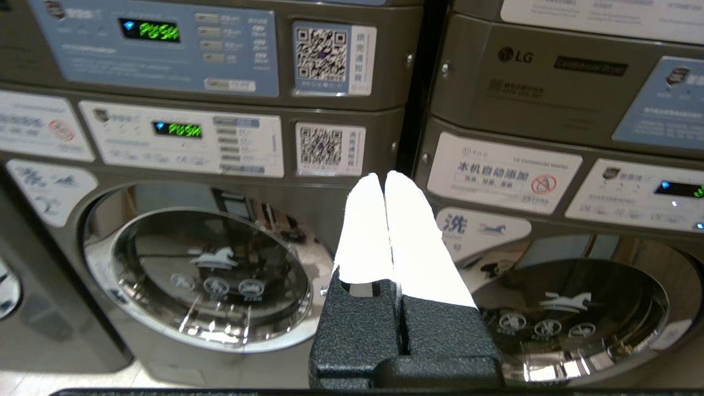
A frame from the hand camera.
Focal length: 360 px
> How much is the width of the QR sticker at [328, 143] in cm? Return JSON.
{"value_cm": 9.8}
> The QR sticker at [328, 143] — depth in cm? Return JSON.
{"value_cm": 53.1}
